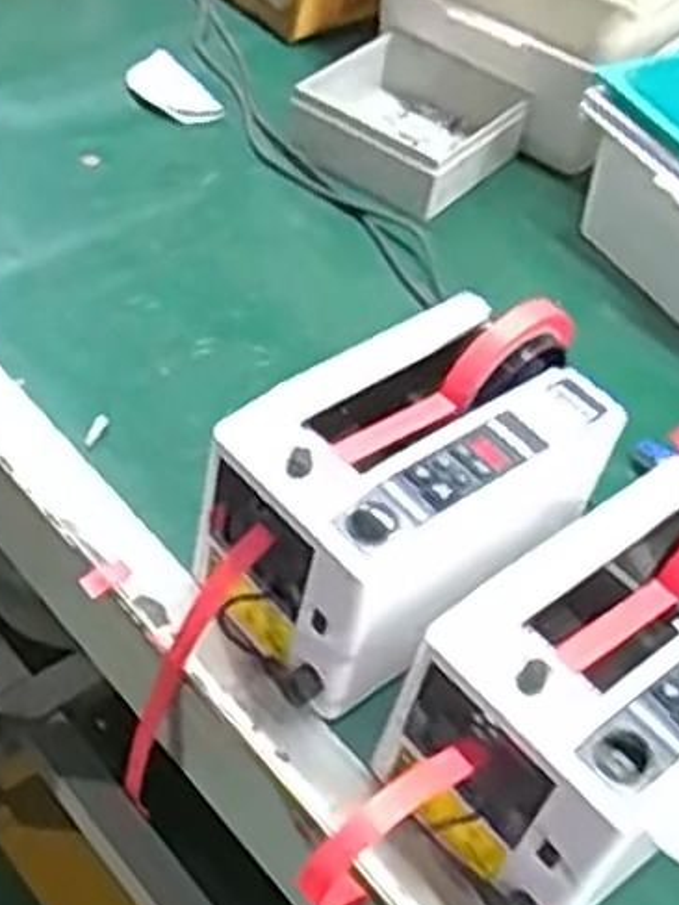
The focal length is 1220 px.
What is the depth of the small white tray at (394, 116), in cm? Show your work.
Edges: (310, 75), (497, 171)
Actual size ≈ 19.0 cm
Size in the image = sqrt((497 - 310)^2 + (171 - 75)^2) = 210 px
Distance from the camera = focal length * actual size / size in the image = 1220 * 19.0 / 210 = 110.4 cm
